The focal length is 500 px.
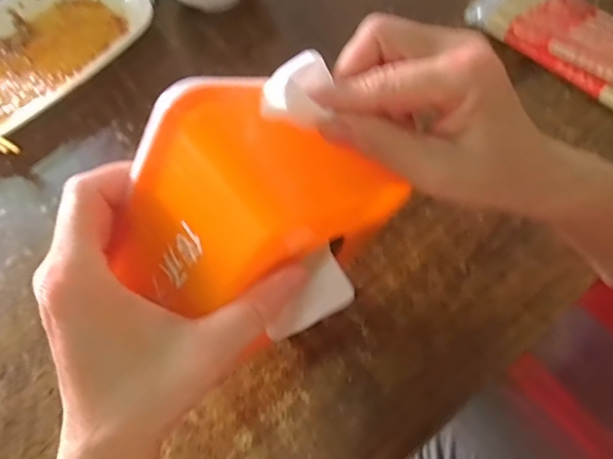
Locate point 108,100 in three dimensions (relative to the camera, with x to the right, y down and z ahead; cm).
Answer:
(-17.6, -11.7, 45.9)

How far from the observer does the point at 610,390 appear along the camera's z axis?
905mm

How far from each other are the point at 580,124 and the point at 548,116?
0.026 meters

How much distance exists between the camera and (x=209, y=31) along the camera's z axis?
490 millimetres

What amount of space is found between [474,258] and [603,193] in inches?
4.28

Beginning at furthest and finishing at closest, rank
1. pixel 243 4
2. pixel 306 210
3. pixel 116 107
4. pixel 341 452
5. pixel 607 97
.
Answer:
pixel 243 4 → pixel 116 107 → pixel 607 97 → pixel 341 452 → pixel 306 210

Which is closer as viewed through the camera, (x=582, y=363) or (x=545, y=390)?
(x=545, y=390)

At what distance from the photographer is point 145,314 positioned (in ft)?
0.686

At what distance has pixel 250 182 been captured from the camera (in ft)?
0.701

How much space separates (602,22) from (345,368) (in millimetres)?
379

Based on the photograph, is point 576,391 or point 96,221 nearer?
point 96,221

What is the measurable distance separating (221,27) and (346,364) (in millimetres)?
350

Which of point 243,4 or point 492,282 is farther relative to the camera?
point 243,4

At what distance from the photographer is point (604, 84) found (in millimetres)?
394

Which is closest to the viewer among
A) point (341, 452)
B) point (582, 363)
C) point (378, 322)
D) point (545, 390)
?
point (341, 452)

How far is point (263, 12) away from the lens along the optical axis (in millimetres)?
498

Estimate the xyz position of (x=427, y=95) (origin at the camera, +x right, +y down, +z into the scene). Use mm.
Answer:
(51, -56, 202)

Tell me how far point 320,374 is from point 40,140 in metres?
0.314

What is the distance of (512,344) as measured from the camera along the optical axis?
320mm

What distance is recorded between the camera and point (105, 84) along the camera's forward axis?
0.466m

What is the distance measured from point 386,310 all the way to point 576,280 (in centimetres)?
12.9

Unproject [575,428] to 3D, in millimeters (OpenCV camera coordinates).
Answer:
(443, 326, 808)

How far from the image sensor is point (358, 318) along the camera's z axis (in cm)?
33.5
